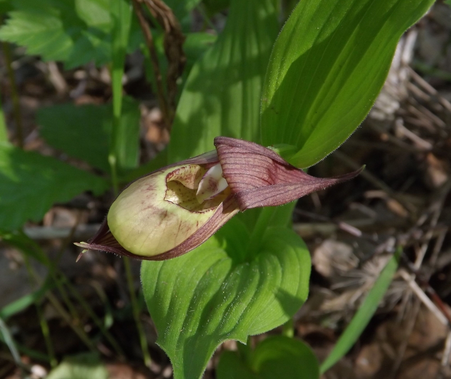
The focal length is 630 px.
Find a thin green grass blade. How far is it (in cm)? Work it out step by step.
Location: (362, 314)
Edges: (322, 373), (401, 249)
Size in pixels = √((401 − 322)² + (373 − 249)²) = 147 px
True size ≈ 5.7 cm
Depth = focal length × true size / size in pixels = 630 × 5.7 / 147 = 24.4 cm
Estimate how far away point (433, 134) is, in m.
0.313
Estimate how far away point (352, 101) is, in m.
0.191
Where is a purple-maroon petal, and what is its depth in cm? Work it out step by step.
Location: (264, 175)
Edges: (220, 161), (356, 175)
Size in pixels = √((356 − 220)² + (175 − 161)²) = 137 px
True size ≈ 4.1 cm
Depth = focal length × true size / size in pixels = 630 × 4.1 / 137 = 18.9 cm
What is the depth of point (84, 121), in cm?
30.7
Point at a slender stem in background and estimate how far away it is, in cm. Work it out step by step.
Location: (137, 313)
Edges: (124, 257), (149, 367)
Size in pixels = √((149 − 124)² + (367 − 257)²) = 113 px
True size ≈ 4.9 cm
Depth = focal length × true size / size in pixels = 630 × 4.9 / 113 = 27.3 cm
